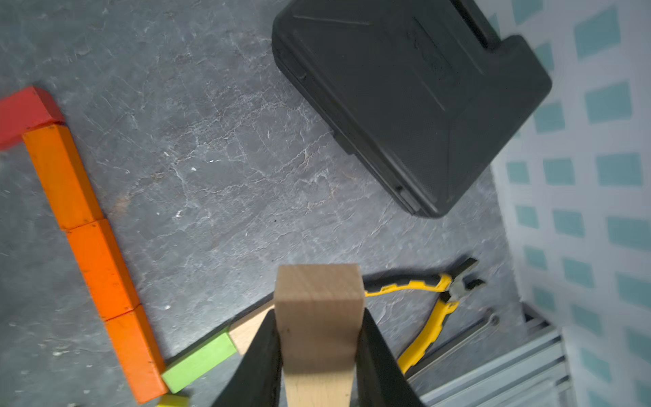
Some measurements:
Can you tell how much farther the camera is from pixel [109, 65] than from the plain tan wooden brick at [318, 293]? -> By about 0.146 metres.
Is pixel [233, 215] farther from the camera than pixel [406, 87]? -> yes
Distance of pixel [421, 321] from the lens? -> Somewhere near 0.305 metres.
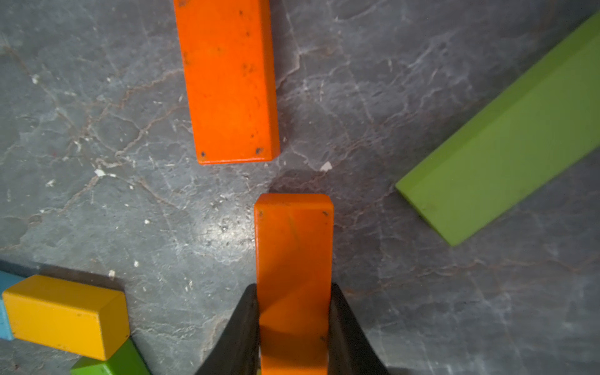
Is pixel [70, 269] farther from the camera than pixel [343, 311]? -> yes
Distance of the orange block at [294, 239] from the lens? -> Somewhere near 0.080 metres.
